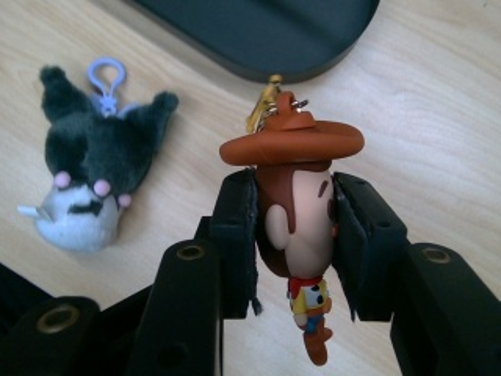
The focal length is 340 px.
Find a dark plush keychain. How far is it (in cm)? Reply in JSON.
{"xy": [104, 143], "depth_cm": 22.7}
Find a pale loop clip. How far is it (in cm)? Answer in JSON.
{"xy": [108, 101], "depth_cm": 25.8}
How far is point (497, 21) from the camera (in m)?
0.27
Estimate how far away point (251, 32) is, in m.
0.27
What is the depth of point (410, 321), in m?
0.07
